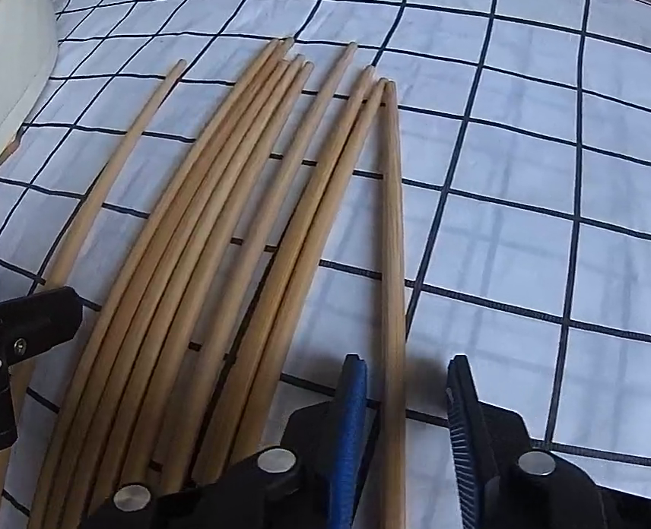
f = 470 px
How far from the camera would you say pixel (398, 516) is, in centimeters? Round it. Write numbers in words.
eleven centimetres
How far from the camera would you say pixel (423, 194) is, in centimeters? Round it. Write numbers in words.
sixteen centimetres
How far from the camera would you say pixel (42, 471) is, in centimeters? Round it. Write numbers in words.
twelve centimetres
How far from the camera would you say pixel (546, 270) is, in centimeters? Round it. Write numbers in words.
fourteen centimetres
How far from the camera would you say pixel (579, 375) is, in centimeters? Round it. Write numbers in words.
twelve centimetres
